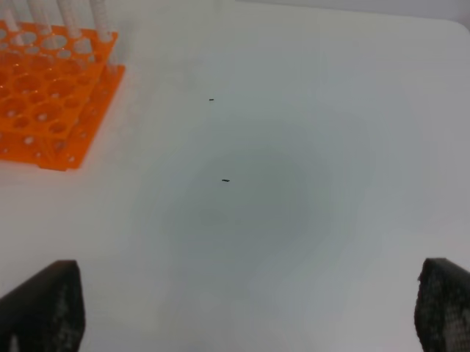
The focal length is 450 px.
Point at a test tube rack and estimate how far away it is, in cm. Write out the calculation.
Location: (57, 91)
Opposite edges: (55, 168), (63, 26)
Size in pixels = sqrt((63 - 55)**2 + (168 - 26)**2) = 142 px
Physical size ~ 16.0 cm
Depth = focal length * physical size / size in pixels = 450 * 16.0 / 142 = 50.7 cm
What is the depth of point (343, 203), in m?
0.45
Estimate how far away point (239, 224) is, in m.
0.43
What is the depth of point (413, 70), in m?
0.59
